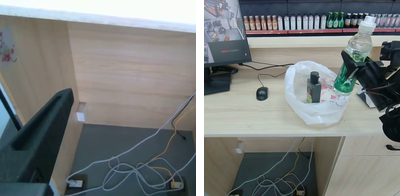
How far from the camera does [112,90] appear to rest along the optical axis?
1141 mm

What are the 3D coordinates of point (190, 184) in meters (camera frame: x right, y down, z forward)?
(0.514, 0.490, 1.056)

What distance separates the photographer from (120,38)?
35.87 inches

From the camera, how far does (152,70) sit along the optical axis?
3.281 ft

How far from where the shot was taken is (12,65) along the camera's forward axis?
549mm

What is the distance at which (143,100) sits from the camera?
115.3cm

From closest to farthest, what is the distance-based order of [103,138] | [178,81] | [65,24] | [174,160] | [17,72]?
[17,72] → [65,24] → [178,81] → [174,160] → [103,138]

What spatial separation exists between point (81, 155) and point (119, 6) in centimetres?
102.3

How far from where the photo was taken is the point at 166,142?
1236 mm

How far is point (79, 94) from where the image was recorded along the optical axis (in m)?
1.21

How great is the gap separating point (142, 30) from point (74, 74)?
1.374ft

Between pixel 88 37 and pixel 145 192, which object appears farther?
pixel 145 192

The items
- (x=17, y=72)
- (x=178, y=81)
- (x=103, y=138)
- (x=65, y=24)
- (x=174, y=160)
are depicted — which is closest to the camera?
(x=17, y=72)

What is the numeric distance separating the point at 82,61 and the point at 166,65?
41.8 cm

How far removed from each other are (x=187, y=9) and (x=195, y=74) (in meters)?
0.69

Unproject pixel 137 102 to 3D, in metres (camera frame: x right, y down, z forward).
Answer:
(0.230, 0.026, 1.173)

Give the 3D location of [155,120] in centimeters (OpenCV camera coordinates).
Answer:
(36.8, 14.9, 126.4)

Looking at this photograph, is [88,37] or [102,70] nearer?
[88,37]

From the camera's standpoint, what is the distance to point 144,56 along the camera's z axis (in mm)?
952

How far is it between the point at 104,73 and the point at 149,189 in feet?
2.21

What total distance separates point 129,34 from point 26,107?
527 millimetres

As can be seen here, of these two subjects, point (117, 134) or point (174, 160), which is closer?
point (174, 160)

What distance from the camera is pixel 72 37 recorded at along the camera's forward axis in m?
0.95
